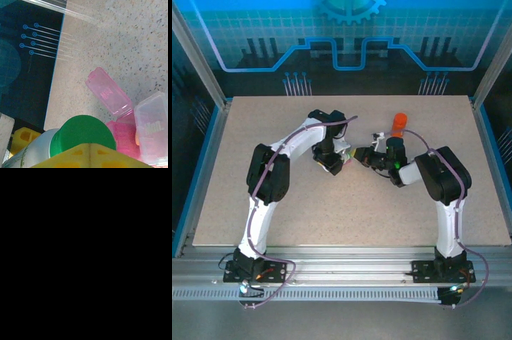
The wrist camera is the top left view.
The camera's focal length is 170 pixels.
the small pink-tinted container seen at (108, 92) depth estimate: 13.1 cm
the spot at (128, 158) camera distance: 7.0 cm
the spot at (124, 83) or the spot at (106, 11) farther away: The spot at (106, 11)
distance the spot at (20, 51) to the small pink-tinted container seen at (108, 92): 61.1 cm
